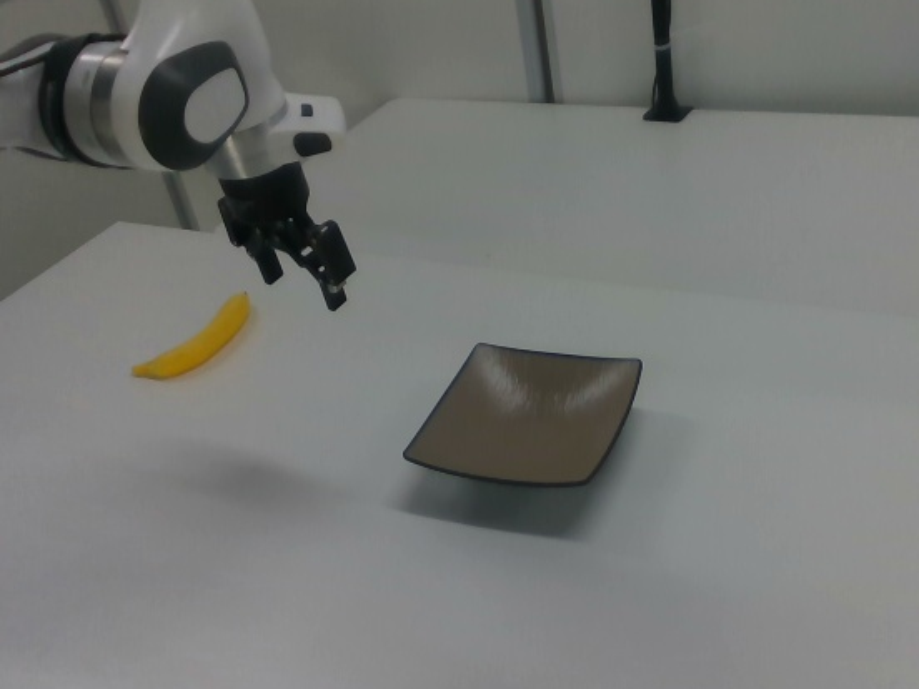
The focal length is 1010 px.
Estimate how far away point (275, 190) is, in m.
0.916
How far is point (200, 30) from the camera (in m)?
0.789
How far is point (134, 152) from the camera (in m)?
0.772
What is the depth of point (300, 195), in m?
0.942
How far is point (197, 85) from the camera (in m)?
0.766
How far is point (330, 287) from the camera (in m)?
0.988
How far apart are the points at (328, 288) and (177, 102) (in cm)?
27.7
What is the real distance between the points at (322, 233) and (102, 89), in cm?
23.9
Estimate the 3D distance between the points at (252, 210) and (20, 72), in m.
0.221
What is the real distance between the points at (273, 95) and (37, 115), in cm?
18.8
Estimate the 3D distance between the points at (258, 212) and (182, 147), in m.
0.155
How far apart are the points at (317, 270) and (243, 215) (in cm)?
8.6
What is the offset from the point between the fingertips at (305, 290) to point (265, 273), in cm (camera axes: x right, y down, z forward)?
-4.3, -1.7, 0.6
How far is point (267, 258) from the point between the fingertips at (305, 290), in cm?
5.1
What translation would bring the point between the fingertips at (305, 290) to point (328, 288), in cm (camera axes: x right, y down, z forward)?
3.3, 0.0, -4.7
